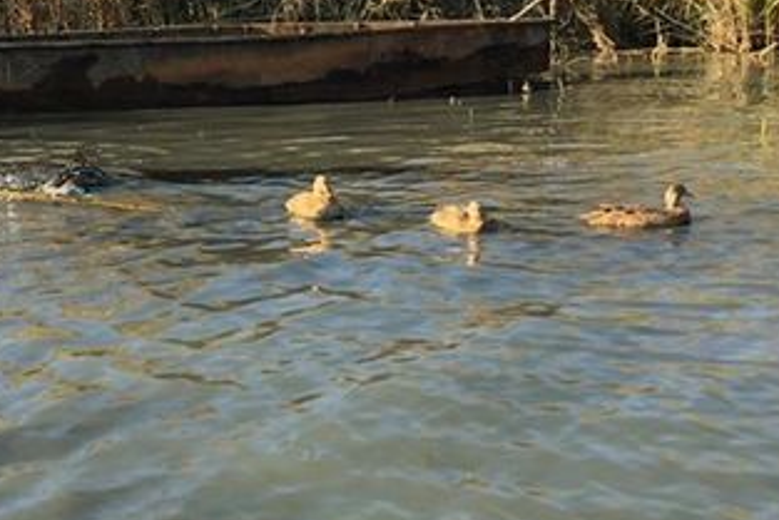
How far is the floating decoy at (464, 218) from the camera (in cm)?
672.7
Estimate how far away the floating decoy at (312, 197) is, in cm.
714.1
